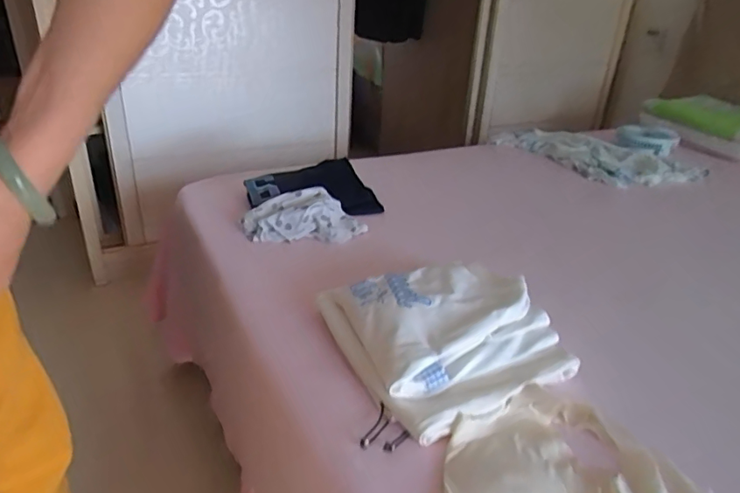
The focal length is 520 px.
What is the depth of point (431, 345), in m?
0.649
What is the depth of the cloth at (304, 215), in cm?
101.1
